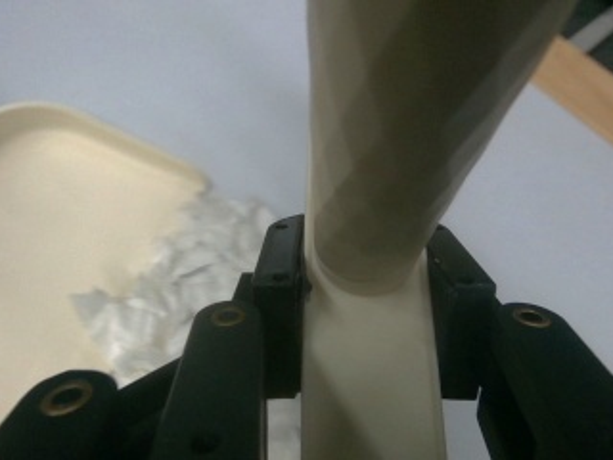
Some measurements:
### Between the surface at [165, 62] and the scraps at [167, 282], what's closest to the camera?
Should be the scraps at [167, 282].

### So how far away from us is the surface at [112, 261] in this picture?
I'd estimate 20.6cm.

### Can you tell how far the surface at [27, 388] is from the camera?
The surface at [27, 388] sits about 17.9cm away.

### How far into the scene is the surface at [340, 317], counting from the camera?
I'd estimate 8.4cm.

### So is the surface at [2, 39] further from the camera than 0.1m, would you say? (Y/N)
Y

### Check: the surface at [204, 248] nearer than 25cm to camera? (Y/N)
Y

